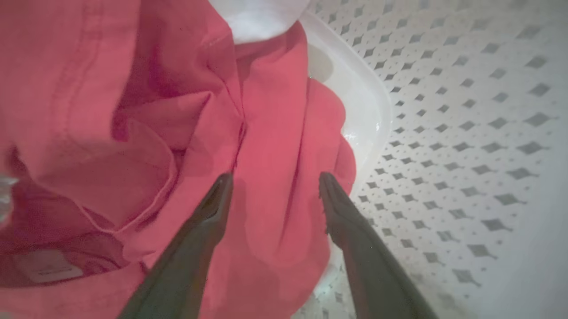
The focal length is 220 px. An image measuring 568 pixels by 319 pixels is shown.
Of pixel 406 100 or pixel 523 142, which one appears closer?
pixel 523 142

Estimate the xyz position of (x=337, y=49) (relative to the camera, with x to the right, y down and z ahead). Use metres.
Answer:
(0.042, -0.079, 0.164)

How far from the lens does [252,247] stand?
0.12m

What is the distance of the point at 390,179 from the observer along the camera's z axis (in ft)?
0.52

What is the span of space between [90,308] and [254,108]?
0.473 ft

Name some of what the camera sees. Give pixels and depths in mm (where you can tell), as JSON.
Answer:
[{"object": "clothing", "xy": [275, 132]}, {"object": "perforated cream basket", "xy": [443, 132], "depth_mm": 131}]

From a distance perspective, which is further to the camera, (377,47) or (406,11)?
(377,47)

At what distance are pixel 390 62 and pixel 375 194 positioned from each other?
0.310 feet

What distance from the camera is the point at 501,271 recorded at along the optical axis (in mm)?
82

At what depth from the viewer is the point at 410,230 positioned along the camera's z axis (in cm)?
12.5

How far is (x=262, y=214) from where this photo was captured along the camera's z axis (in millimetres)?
124

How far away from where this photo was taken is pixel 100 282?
115 millimetres

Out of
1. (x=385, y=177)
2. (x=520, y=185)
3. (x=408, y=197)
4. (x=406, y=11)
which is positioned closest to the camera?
(x=520, y=185)

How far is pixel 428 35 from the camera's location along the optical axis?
0.11m

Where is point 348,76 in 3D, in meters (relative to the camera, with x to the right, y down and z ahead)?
(0.053, -0.062, 0.174)

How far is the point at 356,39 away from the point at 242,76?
83 mm

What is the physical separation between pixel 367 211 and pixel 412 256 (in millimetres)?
48

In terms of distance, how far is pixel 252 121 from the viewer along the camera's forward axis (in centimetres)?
13.3
